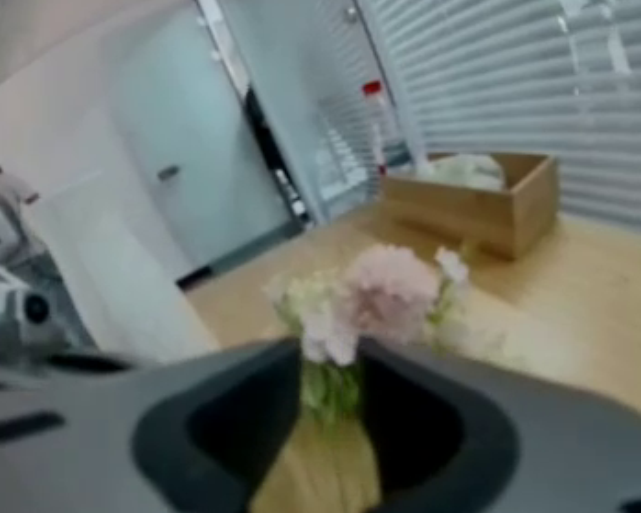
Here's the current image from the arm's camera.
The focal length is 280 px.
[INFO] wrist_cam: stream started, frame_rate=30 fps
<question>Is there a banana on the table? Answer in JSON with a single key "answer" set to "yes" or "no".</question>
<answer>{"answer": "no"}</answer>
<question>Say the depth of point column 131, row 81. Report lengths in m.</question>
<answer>1.72</answer>
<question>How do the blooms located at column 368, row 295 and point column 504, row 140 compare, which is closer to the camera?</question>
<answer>blooms located at column 368, row 295</answer>
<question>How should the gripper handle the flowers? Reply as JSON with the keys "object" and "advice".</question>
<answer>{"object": "flowers", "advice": "Hold them lightly by the stems and avoid squeezing the petals."}</answer>
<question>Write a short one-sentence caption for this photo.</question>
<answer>A gripper reaches around a bunch of pale flowers above a wooden table beside window blinds.</answer>
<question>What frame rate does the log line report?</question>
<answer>30 fps</answer>
